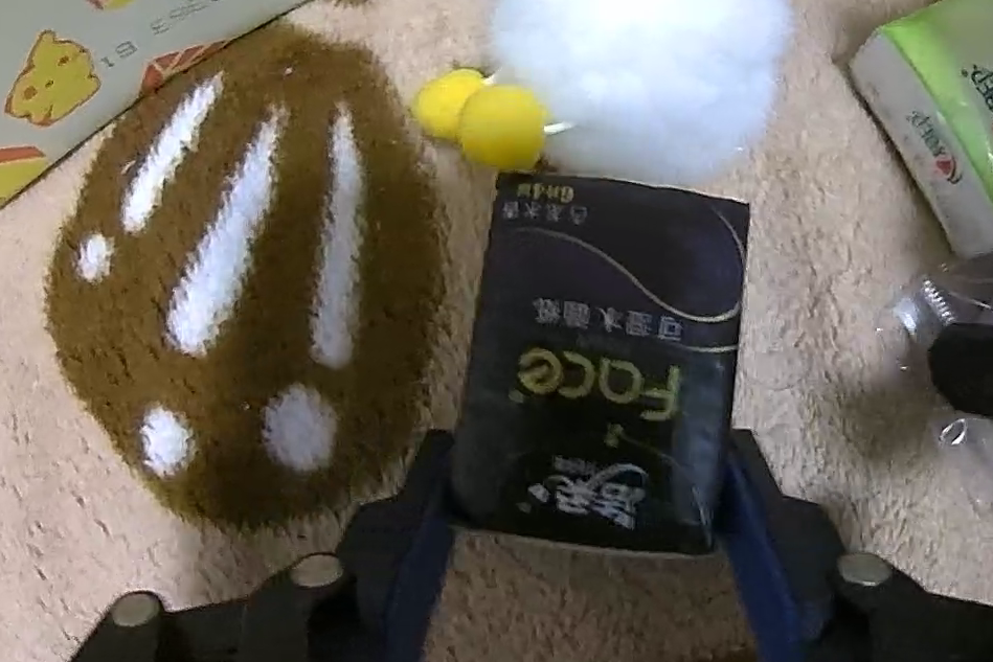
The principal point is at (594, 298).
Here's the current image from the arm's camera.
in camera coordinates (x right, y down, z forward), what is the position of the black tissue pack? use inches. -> (0.1, 0.6, 3.9)
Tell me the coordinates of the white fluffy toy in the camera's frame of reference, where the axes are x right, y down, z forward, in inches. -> (0.3, -1.6, 3.9)
